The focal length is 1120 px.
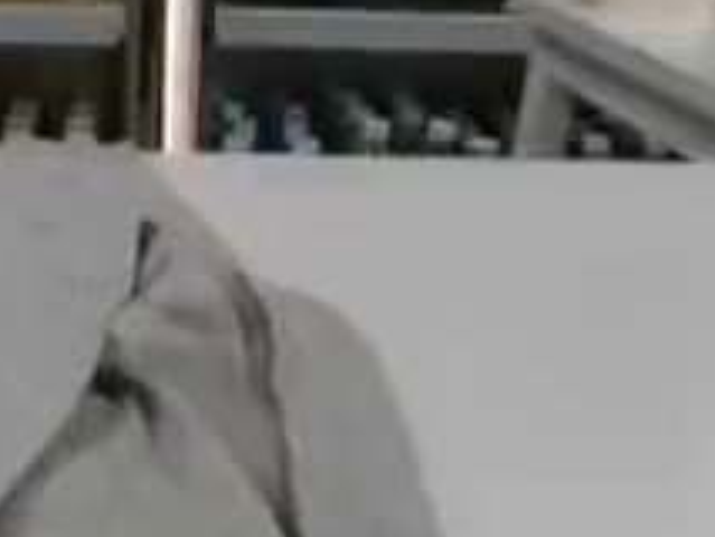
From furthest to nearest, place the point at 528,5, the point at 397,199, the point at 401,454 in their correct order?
the point at 528,5 → the point at 397,199 → the point at 401,454

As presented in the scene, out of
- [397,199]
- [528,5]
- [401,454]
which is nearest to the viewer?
[401,454]

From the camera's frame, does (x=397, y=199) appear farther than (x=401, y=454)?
Yes

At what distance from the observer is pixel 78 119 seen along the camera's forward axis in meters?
1.34

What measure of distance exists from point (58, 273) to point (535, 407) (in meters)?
0.17

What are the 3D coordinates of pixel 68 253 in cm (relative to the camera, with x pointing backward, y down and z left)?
(-40.2, -0.6, 10.6)

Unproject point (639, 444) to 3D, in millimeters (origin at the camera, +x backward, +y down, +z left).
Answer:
(-336, 52, -80)

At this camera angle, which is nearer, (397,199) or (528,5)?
(397,199)

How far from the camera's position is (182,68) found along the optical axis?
3.844ft

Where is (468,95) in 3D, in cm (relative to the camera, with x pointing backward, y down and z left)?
(-151.3, -21.7, -13.4)

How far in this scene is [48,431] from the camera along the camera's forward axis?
0.29 m

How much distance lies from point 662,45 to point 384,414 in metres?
0.70

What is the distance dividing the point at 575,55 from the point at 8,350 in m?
0.84

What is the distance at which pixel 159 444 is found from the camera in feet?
0.94

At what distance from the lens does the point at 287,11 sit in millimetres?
1234

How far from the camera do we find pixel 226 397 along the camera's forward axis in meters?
0.31

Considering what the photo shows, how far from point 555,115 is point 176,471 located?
3.159ft

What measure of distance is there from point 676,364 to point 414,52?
1.16 metres

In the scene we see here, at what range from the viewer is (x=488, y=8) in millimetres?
1310

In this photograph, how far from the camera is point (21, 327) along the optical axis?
13.54 inches

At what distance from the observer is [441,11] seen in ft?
4.24

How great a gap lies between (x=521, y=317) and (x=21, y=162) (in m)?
0.23
